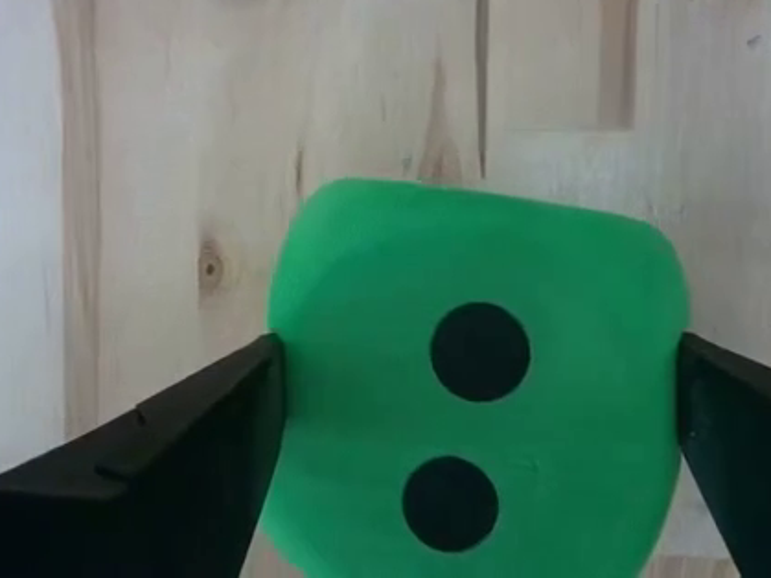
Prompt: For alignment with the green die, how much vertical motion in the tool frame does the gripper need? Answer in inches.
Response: Up 0.5 inches.

